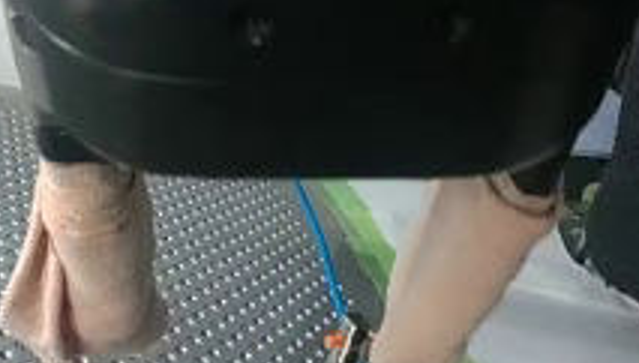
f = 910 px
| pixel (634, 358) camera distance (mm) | 722 |
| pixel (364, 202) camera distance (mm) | 832 |
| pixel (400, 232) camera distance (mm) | 788 |
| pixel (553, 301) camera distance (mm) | 773 |
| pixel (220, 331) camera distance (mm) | 537 |
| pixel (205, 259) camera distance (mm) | 622 |
